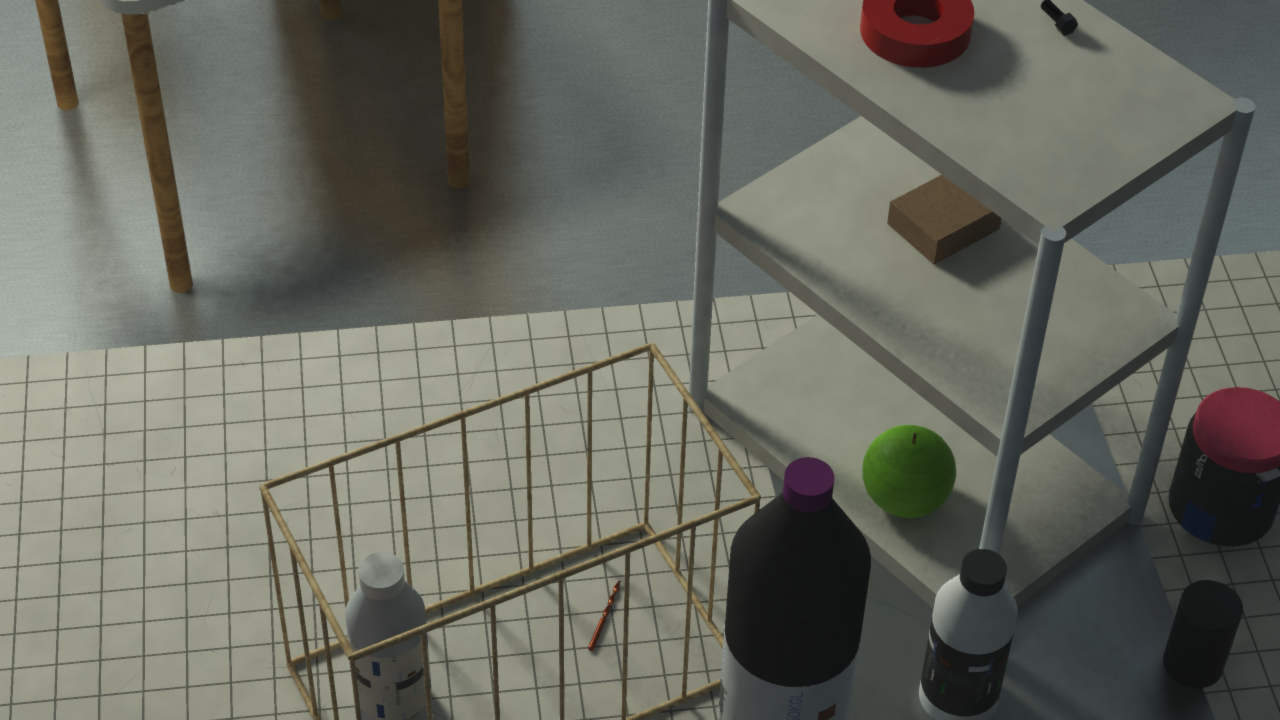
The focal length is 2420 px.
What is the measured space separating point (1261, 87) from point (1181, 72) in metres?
1.769

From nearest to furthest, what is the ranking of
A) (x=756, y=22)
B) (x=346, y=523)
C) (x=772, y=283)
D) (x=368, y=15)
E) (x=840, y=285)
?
(x=756, y=22) < (x=840, y=285) < (x=346, y=523) < (x=772, y=283) < (x=368, y=15)

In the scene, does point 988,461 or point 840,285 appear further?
point 988,461

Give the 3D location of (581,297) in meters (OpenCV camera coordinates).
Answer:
(-0.071, -0.076, 2.953)

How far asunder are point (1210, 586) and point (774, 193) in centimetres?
41.6

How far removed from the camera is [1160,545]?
181.6 centimetres

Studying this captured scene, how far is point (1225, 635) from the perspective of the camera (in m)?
1.683

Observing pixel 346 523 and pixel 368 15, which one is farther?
pixel 368 15

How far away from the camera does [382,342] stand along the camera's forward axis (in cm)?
194.2

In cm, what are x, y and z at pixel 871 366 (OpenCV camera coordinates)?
(18.2, 0.5, 190.9)

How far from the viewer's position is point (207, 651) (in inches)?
68.30

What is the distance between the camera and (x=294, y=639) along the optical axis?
5.720ft

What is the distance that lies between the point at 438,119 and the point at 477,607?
1.725 meters

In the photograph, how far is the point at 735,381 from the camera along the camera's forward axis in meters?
1.895

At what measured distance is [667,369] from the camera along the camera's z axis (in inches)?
65.12

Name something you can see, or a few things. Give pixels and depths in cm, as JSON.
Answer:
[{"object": "bottle", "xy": [381, 620], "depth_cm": 160.5}, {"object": "bolt", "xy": [1060, 18], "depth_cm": 156.5}]

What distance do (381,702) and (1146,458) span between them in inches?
22.93

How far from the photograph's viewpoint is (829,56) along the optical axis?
1552 millimetres
